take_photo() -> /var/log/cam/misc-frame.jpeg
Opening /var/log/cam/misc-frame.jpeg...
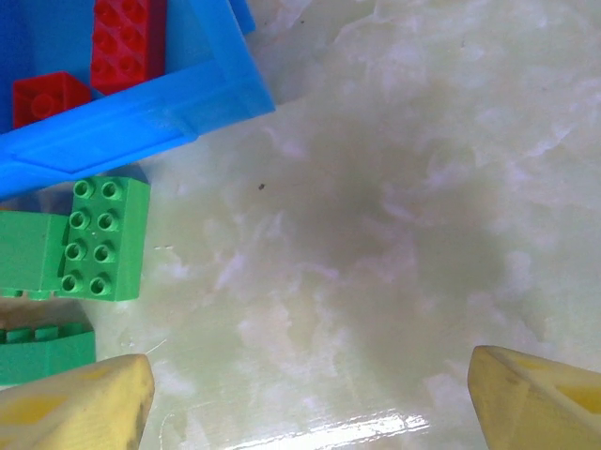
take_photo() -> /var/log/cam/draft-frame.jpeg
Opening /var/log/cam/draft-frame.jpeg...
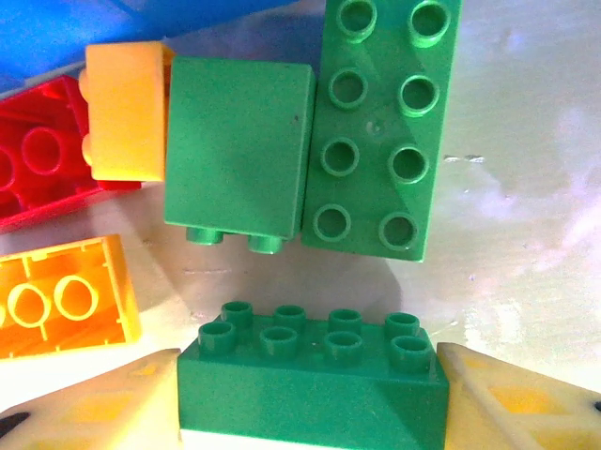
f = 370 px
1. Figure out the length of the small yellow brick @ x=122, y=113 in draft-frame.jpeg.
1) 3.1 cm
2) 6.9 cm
1)
